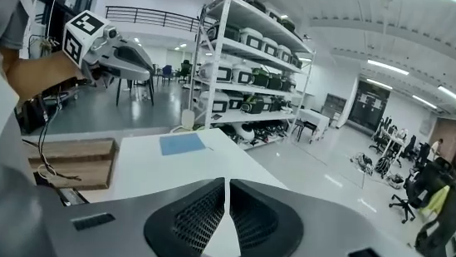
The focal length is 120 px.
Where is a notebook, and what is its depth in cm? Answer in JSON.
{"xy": [182, 145], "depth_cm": 61.3}
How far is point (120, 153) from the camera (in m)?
0.456
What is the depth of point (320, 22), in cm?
203.0
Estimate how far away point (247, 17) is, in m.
1.197
